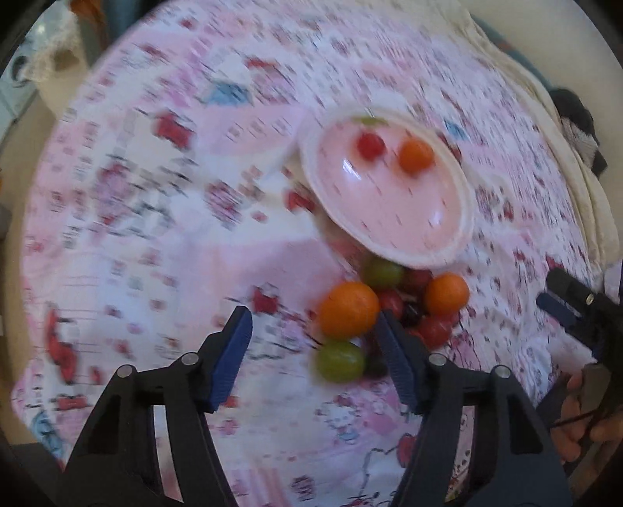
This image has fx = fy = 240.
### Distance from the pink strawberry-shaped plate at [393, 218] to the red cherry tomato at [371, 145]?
roughly 0.078 m

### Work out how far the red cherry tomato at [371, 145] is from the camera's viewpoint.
roughly 0.224 m

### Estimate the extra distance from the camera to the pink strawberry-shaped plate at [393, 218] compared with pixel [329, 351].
roughly 0.071 m

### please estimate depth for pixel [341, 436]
roughly 0.125 m

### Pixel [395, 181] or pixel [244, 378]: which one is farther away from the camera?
pixel [395, 181]

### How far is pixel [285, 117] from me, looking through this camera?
roughly 0.209 m

